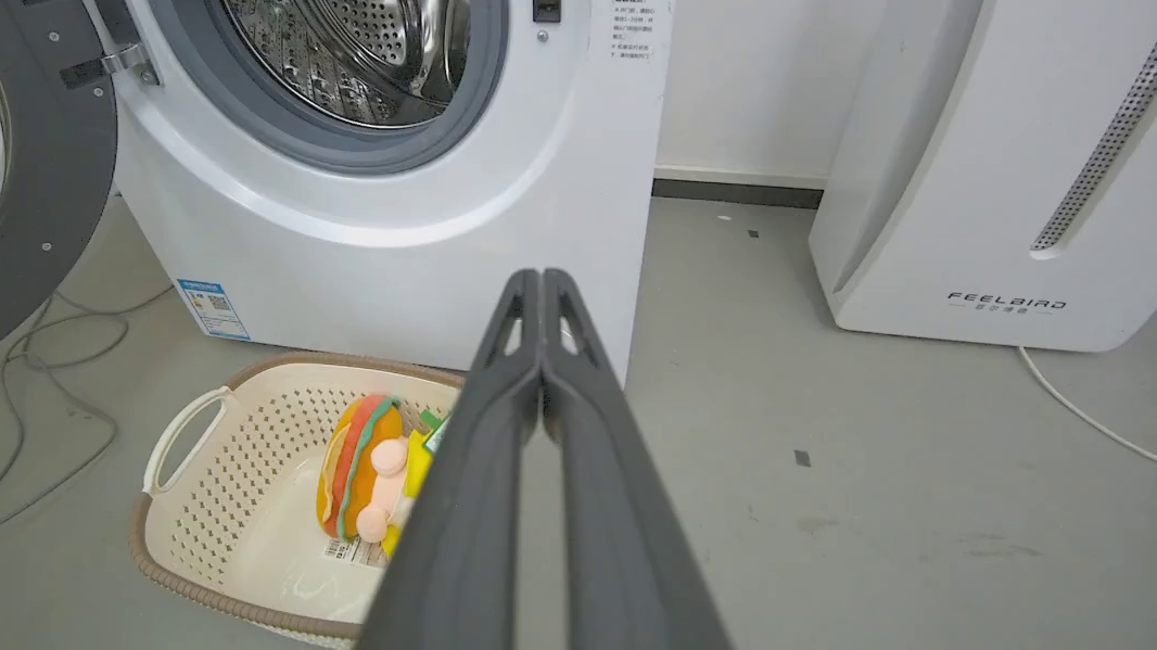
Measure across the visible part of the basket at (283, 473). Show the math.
Physical size ≈ 24.3 cm
Edge pixels: (226, 612), (333, 355)
Size in pixels = √((333 - 226)² + (612 - 355)²) = 278 px
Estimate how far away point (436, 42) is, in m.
0.837
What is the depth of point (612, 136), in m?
0.455
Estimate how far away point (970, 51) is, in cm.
50.7
